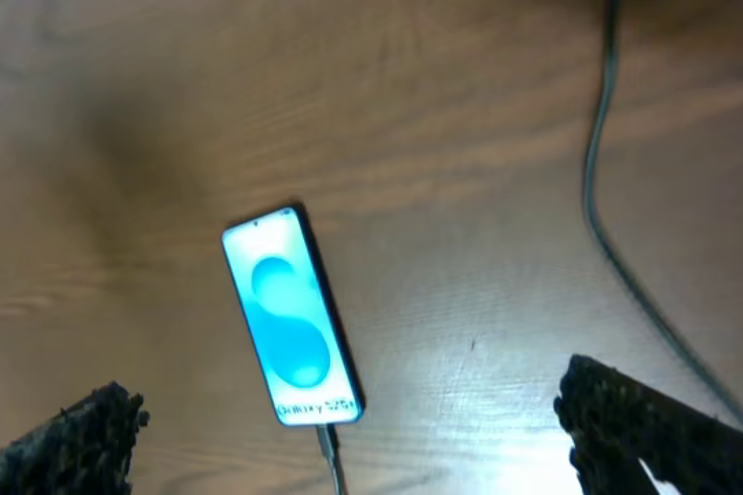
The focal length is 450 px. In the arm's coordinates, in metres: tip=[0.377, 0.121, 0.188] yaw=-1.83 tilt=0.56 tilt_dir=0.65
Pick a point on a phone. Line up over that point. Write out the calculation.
Phone: pixel (282, 288)
Going straight down, the gripper lands at: (475, 275)
Offset right in the image ≈ -0.133 m
Offset up in the image ≈ -0.018 m
Image right, in the arm's axes = (cos(yaw), sin(yaw)) = (cos(-1.83), sin(-1.83)) = (-0.256, -0.967)
Image up, in the arm's axes = (-sin(yaw), cos(yaw)) = (0.967, -0.256)
Move = offset right · image right + offset up · image up = -0.133 · (-0.256, -0.967) + (-0.018) · (0.967, -0.256) = (0.017, 0.133) m
Goal = tip + move = (0.377, 0.121) + (0.017, 0.133) = (0.394, 0.254) m
Length of the move = √(0.017² + 0.133²) = 0.134 m
Lined up already (within 0.02 m)? 0.134 ≥ 0.02, so no
